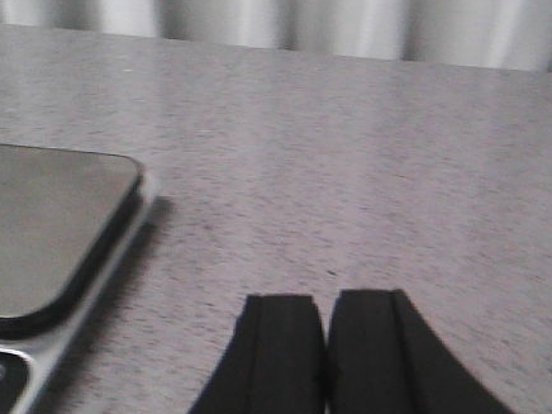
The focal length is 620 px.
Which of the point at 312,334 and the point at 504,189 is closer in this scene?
the point at 312,334

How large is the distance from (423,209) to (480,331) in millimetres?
112

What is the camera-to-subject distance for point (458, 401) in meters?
0.077

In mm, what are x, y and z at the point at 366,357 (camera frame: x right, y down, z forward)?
(13, 22, 92)

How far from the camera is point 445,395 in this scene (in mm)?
78

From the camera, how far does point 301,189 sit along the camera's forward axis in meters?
0.437

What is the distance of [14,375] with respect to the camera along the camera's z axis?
10.74 inches

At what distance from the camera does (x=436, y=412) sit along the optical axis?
0.075m

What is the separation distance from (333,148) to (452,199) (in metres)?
0.104

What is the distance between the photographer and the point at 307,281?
0.356 m

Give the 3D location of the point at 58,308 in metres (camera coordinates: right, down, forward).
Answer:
(-0.098, 0.045, 0.293)

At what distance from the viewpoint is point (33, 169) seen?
37.9cm

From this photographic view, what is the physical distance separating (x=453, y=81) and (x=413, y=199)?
0.235 meters

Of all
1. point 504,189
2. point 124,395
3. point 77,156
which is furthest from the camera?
point 504,189

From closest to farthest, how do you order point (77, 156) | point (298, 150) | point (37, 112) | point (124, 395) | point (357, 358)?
1. point (357, 358)
2. point (124, 395)
3. point (77, 156)
4. point (298, 150)
5. point (37, 112)

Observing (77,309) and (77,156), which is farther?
(77,156)

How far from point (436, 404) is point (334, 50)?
636 mm

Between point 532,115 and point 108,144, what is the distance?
1.206 feet

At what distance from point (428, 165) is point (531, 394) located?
8.38 inches

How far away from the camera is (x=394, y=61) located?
0.654 m

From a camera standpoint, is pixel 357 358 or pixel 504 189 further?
pixel 504 189

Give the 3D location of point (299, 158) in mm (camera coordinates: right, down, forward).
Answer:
(18, -37, 472)

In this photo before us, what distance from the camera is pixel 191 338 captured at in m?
0.319
